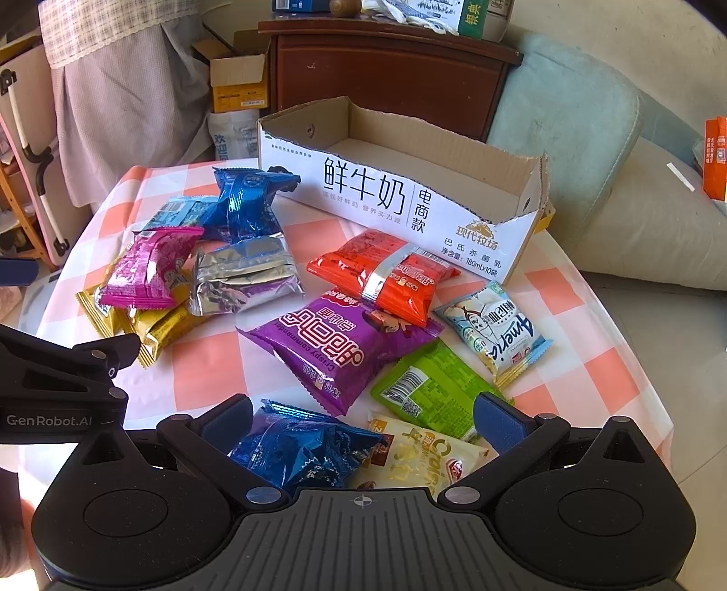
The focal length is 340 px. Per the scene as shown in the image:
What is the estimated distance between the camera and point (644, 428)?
8.82 inches

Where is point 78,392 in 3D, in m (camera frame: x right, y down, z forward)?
(-0.095, 0.025, 0.080)

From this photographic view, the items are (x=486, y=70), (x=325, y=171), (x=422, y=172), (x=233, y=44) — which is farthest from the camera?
(x=233, y=44)

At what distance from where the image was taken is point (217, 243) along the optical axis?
28.8 cm

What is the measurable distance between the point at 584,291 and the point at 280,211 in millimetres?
340

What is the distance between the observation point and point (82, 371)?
95mm

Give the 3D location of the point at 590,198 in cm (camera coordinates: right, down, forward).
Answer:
(34.1, -17.7, 41.1)

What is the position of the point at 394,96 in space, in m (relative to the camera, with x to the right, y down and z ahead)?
(0.055, -0.413, 0.546)

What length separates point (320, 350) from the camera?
0.20m

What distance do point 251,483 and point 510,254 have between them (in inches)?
10.51

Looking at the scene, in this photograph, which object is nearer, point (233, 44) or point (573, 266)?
point (573, 266)

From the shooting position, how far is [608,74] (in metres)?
0.29

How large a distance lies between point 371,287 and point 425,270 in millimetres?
45

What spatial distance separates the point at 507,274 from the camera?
0.919ft

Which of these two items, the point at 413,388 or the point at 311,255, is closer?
the point at 413,388

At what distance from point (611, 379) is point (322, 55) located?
0.63m

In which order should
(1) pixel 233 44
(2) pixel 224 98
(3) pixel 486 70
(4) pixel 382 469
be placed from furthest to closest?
(1) pixel 233 44 > (2) pixel 224 98 > (3) pixel 486 70 > (4) pixel 382 469

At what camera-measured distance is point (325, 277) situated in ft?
0.81

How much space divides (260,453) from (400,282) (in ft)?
0.47

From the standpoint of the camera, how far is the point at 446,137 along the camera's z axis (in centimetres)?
39.4

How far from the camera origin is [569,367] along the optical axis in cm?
25.9

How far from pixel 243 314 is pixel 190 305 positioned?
0.04 meters

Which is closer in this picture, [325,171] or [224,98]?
[325,171]
